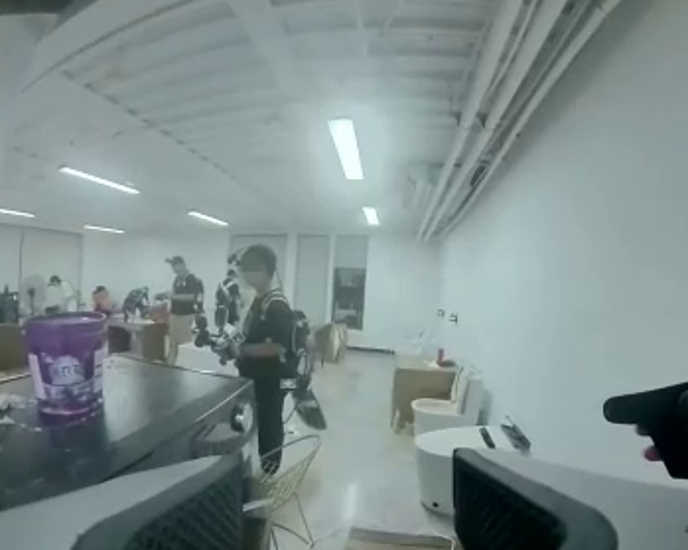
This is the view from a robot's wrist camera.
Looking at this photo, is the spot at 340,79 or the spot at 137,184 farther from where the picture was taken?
The spot at 137,184 is farther.
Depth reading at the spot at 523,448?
The depth is 1.40 metres.
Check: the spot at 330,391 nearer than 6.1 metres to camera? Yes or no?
yes
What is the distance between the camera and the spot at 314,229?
The spot at 314,229 sits about 4.89 metres away.
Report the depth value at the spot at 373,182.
Roughly 3.85 metres from the viewpoint.
